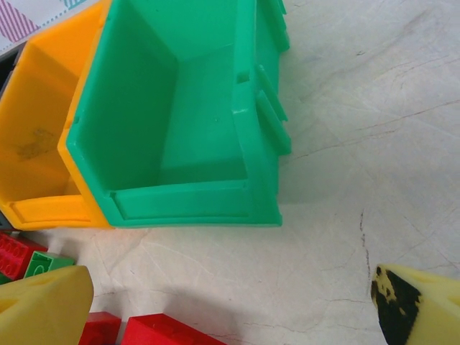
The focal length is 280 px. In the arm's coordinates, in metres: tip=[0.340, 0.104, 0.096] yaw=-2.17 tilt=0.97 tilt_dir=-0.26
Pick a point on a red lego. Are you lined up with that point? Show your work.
Red lego: pixel (147, 330)
Spot straight below the gripper: (295, 289)
Offset right in the image ≈ -0.079 m
Offset up in the image ≈ -0.020 m
Image right, in the arm's axes = (cos(yaw), sin(yaw)) = (cos(-2.17), sin(-2.17)) = (-0.564, -0.826)
Image up, in the arm's axes = (-sin(yaw), cos(yaw)) = (0.826, -0.564)
Move = offset right · image right + offset up · image up = -0.079 · (-0.564, -0.826) + (-0.020) · (0.826, -0.564) = (0.028, 0.077) m
Goal = tip + move = (0.340, 0.104) + (0.028, 0.077) = (0.368, 0.181) m
Length of the move = √(0.028² + 0.077²) = 0.082 m
Lined up (within 0.02 m)? 0.082 ≥ 0.02, so no
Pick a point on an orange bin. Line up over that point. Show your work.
Orange bin: pixel (32, 190)
Spot straight below the gripper: (295, 289)
Offset right in the image ≈ -0.222 m
Offset up in the image ≈ 0.088 m
Image right, in the arm's axes = (cos(yaw), sin(yaw)) = (cos(-2.17), sin(-2.17)) = (-0.564, -0.826)
Image up, in the arm's axes = (-sin(yaw), cos(yaw)) = (0.826, -0.564)
Move = offset right · image right + offset up · image up = -0.222 · (-0.564, -0.826) + 0.088 · (0.826, -0.564) = (0.198, 0.134) m
Goal = tip + move = (0.340, 0.104) + (0.198, 0.134) = (0.538, 0.238) m
Length of the move = √(0.198² + 0.134²) = 0.239 m
Lined up before the move (within 0.02 m)? 0.239 ≥ 0.02, so no
